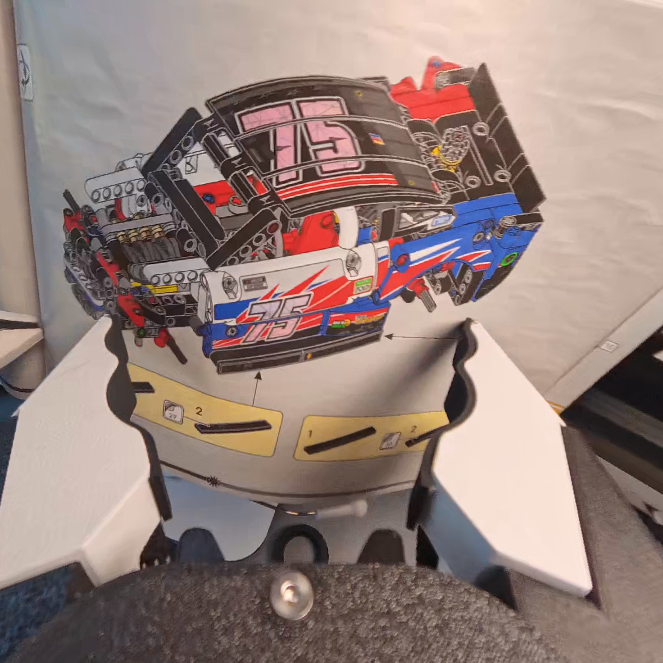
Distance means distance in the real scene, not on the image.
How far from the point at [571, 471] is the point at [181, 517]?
~31.1 cm

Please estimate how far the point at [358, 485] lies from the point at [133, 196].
~14.6 cm

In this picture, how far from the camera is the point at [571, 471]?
~7.6 cm

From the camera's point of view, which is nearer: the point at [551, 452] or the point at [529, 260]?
The point at [551, 452]

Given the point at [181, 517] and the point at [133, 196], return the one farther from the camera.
The point at [181, 517]

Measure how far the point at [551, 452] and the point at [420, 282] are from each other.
~6.4 cm

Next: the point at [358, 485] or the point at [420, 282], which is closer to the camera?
The point at [420, 282]

